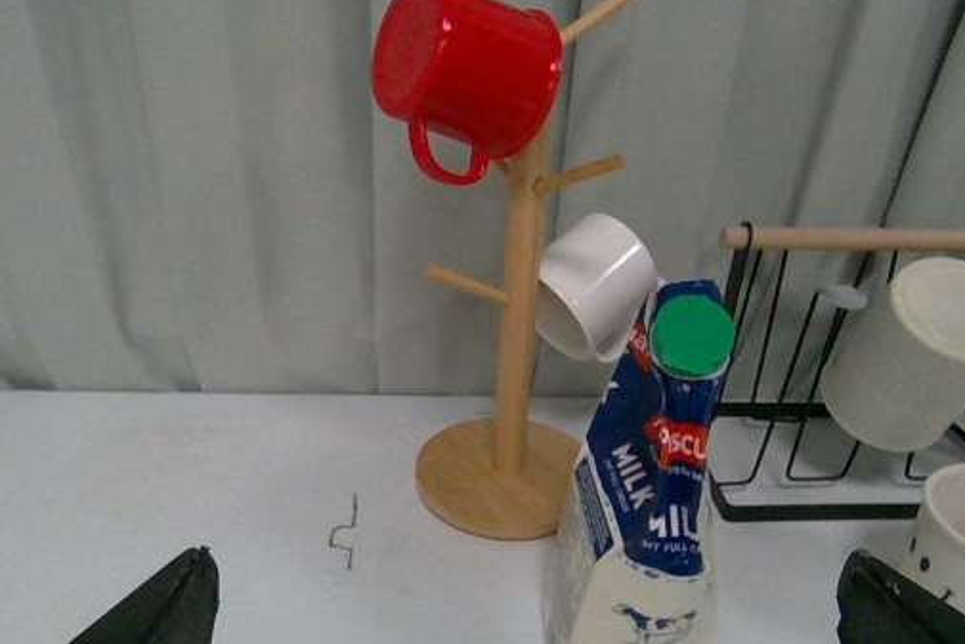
To check whether a tray fits between them, you run a ruler from the green cap at (692, 327) toward the wooden mug tree. Which way in the picture does it point, left or right?
A. left B. right

A

If the robot kept only the right half of the image, would the green cap at (692, 327) still be visible?
A. no B. yes

B

With fake shallow focus locked on the nearest part of the scene, which of the cup or the wooden mug tree would look softer?
A. the cup B. the wooden mug tree

B

